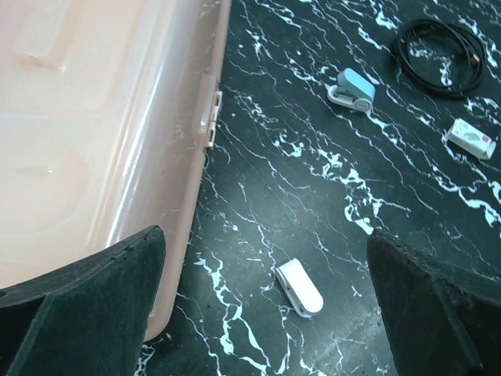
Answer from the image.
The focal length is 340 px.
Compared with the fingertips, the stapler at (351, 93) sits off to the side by 12.1 centimeters to the right.
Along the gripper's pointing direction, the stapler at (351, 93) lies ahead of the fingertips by 34.4 centimeters.
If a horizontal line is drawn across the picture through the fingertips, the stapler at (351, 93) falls above it.
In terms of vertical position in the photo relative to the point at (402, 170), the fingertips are further down.
